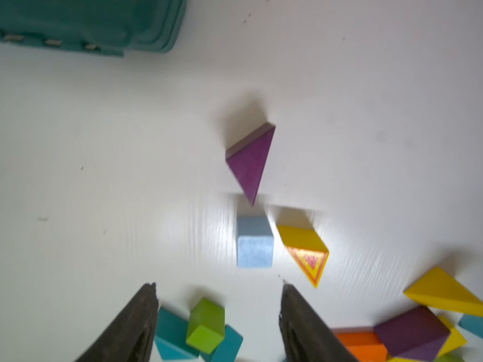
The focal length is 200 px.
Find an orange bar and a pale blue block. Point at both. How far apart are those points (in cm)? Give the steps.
Orange bar: pixel (362, 343), depth ~ 22.3 cm
Pale blue block: pixel (254, 229), depth ~ 17.0 cm
Offset across the image ~ 18.4 cm
Depth offset = 22.3 - 17.0 = 5.3 cm
Distance = sqrt(offset across the image**2 + depth offset**2) = sqrt(18.4**2 + 5.3**2) = 19.1 cm
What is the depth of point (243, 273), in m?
0.211
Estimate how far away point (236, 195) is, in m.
0.181
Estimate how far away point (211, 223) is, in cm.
19.2
